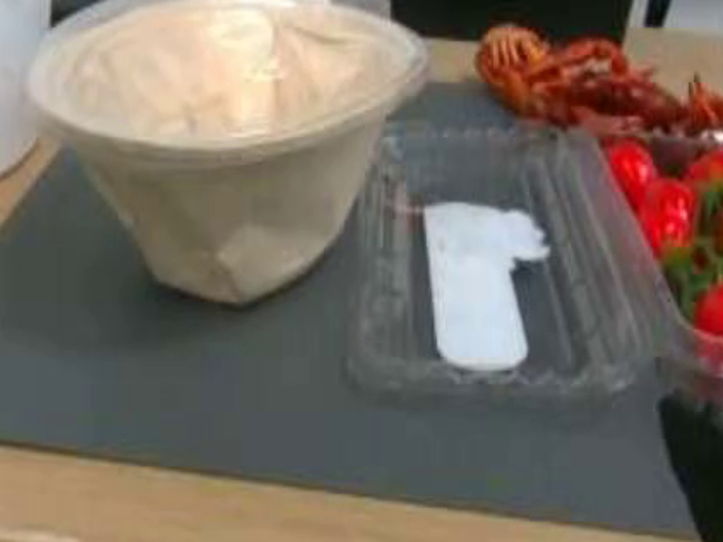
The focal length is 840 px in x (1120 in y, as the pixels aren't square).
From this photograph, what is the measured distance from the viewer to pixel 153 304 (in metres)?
0.335

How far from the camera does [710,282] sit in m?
0.373

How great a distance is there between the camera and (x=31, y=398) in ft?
0.909

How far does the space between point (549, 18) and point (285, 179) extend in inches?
19.14

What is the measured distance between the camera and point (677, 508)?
0.271 meters

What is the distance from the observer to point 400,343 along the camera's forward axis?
0.323 meters

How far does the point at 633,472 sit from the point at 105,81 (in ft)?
0.780

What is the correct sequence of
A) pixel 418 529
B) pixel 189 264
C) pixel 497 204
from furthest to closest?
pixel 497 204 → pixel 189 264 → pixel 418 529

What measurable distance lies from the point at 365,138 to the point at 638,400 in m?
0.124

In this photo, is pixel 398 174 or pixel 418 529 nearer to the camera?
pixel 418 529

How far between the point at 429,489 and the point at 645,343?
3.68 inches

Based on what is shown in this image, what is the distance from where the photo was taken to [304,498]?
0.256 meters

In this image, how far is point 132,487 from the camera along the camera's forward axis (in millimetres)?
248

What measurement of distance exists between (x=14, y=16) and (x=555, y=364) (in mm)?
271

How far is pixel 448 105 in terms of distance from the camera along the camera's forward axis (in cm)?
58.2

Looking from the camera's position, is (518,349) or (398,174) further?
(398,174)

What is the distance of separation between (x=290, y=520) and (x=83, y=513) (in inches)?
2.43

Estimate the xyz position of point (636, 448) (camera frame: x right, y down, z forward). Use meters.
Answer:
(0.090, 0.045, 0.293)

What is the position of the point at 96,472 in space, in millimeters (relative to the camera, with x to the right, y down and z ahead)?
(-83, 47, 252)

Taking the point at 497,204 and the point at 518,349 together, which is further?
the point at 497,204

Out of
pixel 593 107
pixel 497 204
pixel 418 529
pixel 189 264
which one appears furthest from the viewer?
pixel 593 107

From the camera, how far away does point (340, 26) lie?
0.442 meters

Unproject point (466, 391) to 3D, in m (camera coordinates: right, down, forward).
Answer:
(0.035, 0.032, 0.298)
